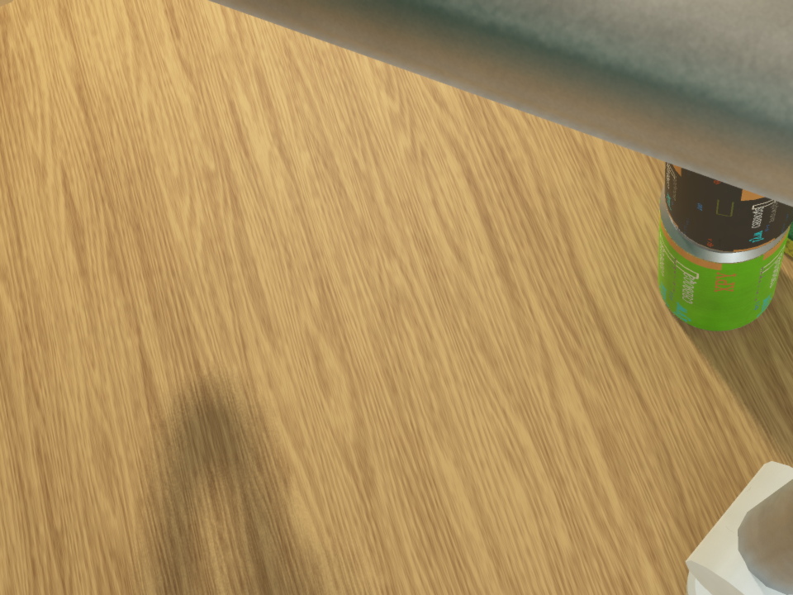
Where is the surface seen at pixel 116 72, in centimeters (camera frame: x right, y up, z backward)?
(-22.4, 18.0, -93.2)

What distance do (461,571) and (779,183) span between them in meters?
0.541

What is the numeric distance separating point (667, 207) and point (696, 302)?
82 millimetres

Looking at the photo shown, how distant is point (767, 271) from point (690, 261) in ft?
0.164

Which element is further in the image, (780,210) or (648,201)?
(648,201)

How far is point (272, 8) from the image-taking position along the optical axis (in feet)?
0.904

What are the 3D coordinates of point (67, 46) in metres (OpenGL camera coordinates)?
(-0.269, 0.205, -0.953)

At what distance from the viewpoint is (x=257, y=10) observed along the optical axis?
0.929ft

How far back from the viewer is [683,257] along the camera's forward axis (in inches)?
26.39

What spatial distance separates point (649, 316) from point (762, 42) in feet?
1.871

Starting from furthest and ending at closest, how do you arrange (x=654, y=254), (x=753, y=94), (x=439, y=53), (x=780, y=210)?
(x=654, y=254), (x=780, y=210), (x=439, y=53), (x=753, y=94)

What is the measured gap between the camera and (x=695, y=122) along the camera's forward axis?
0.703 feet

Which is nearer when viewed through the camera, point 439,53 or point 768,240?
point 439,53

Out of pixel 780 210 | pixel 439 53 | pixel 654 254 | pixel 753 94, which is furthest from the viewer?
pixel 654 254

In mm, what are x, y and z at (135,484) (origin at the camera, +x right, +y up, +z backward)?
(-176, -126, -784)

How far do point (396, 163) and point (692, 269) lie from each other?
0.840ft

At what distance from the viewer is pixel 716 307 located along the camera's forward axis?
0.710 m

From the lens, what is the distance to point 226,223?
2.802 ft

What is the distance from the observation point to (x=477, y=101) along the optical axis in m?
0.855

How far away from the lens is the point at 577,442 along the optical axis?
2.418 ft

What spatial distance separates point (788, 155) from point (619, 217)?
23.45 inches

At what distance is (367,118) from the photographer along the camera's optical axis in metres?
0.868

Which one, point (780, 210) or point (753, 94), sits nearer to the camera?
point (753, 94)
